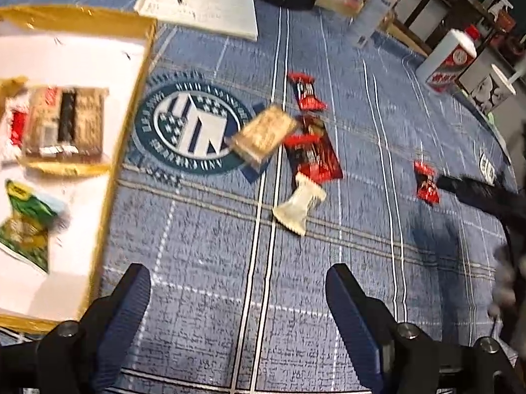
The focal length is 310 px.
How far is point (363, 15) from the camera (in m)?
0.44
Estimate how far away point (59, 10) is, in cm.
26.0
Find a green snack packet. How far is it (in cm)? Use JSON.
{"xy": [22, 234], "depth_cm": 16.2}
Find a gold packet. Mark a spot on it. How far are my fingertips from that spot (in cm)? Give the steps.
Where the fingertips would meet: at (236, 270), depth ≈ 13.1 cm
Gold packet: at (271, 126), depth ≈ 29.9 cm
Forward = object depth - fingertip depth = 29.9 - 13.1 = 16.8 cm
Right of the fingertips ≈ 3.5 cm
Down from the fingertips ≈ -9.9 cm
Straight-line distance = √(forward² + right² + down²) = √(16.8² + 3.5² + (-9.9)²) = 19.8 cm
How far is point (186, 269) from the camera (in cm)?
21.7
